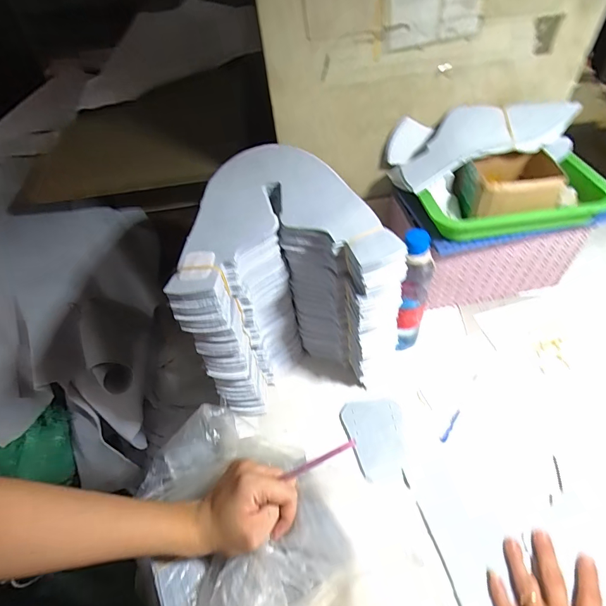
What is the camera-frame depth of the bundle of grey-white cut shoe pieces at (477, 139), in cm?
56.2
